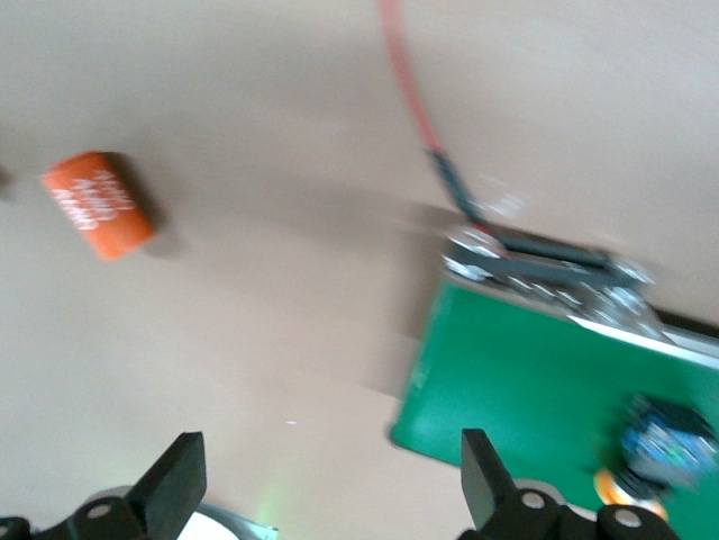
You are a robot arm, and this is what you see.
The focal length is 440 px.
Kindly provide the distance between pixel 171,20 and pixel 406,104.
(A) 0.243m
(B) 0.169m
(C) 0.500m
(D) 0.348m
(B) 0.169m
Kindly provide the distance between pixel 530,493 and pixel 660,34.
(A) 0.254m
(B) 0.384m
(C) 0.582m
(A) 0.254m
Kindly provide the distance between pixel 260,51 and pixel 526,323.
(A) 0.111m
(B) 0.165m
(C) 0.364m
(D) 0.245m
(D) 0.245m
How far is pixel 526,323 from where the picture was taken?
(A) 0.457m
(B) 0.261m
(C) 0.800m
(B) 0.261m
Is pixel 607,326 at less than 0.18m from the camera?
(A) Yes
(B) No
(B) No
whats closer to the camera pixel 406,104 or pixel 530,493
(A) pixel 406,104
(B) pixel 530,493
(B) pixel 530,493
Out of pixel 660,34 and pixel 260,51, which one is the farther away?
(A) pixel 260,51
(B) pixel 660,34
(A) pixel 260,51
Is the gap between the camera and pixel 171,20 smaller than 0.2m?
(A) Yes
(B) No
(B) No
